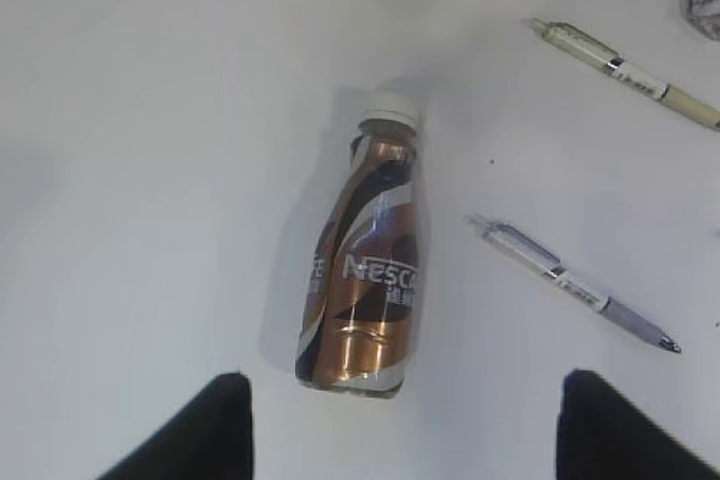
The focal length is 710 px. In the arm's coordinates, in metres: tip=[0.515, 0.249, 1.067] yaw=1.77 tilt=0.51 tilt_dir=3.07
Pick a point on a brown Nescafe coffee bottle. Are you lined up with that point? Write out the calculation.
Brown Nescafe coffee bottle: at (353, 346)
Going straight down, the gripper lands at: (332, 354)
Error right in the picture ≈ 0.010 m
Error up in the picture ≈ 0.004 m
Picture right, in the arm's axes = (cos(yaw), sin(yaw)) = (cos(1.77), sin(1.77)) = (-0.198, 0.980)
Picture up, in the arm's axes = (-sin(yaw), cos(yaw)) = (-0.980, -0.198)
Move = error right × picture right + error up × picture up = 0.010 × (-0.198, 0.980) + 0.004 × (-0.980, -0.198) = (-0.006, 0.009) m
New position = tip + move = (0.515, 0.249) + (-0.006, 0.009) = (0.509, 0.258) m
Distance to move = √((-0.006)² + 0.009²) = 0.011 m
Lined up (within 0.02 m)? 0.011 < 0.02, so yes
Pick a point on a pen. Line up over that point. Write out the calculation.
Pen: at (563, 36)
Going straight down, the gripper lands at: (332, 354)
Error right in the picture ≈ 0.142 m
Error up in the picture ≈ 0.192 m
Picture right, in the arm's axes = (cos(yaw), sin(yaw)) = (cos(1.77), sin(1.77)) = (-0.198, 0.980)
Picture up, in the arm's axes = (-sin(yaw), cos(yaw)) = (-0.980, -0.198)
Move = error right × picture right + error up × picture up = 0.142 × (-0.198, 0.980) + 0.192 × (-0.980, -0.198) = (-0.216, 0.101) m
New position = tip + move = (0.515, 0.249) + (-0.216, 0.101) = (0.299, 0.350) m
Distance to move = √((-0.216)² + 0.101²) = 0.238 m
Lined up before the move (within 0.02 m)? 0.238 ≥ 0.02, so no
